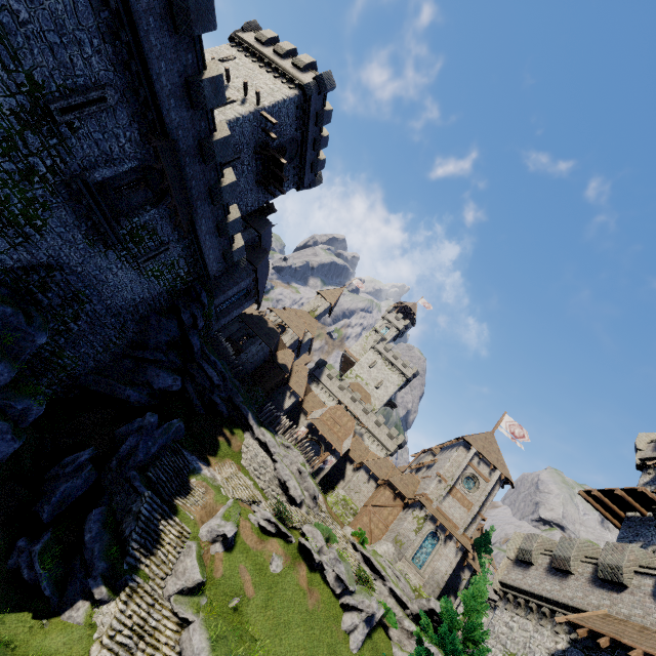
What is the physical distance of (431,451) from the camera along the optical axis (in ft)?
152

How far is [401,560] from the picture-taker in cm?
3200

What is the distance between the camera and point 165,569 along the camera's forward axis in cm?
1780

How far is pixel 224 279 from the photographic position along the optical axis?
99.2 ft

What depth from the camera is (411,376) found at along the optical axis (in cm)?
6944

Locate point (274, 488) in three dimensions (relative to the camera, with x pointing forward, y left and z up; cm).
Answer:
(3147, 516, -1539)

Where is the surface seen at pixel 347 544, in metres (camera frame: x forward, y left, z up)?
(32.12, -1.96, -21.23)

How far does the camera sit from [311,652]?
1980 cm

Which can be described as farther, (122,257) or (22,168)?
(122,257)

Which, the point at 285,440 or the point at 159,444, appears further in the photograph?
the point at 285,440

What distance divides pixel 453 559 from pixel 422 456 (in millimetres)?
16295

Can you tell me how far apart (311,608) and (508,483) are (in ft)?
86.7

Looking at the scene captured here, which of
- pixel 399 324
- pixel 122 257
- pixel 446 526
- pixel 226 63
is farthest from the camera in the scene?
pixel 399 324

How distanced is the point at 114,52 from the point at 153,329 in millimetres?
17460

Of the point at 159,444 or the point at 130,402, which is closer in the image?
the point at 159,444

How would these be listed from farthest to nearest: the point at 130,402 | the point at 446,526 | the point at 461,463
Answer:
the point at 461,463, the point at 446,526, the point at 130,402

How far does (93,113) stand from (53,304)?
10.3m

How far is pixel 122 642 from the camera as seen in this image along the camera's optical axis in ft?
45.6

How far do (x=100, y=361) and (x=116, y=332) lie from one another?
246cm

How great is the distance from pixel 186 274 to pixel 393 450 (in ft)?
152

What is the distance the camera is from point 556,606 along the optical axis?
1675 centimetres

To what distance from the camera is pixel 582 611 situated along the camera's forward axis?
15.3 metres

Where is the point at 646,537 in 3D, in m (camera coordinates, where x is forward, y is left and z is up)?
(22.30, -21.63, -14.25)
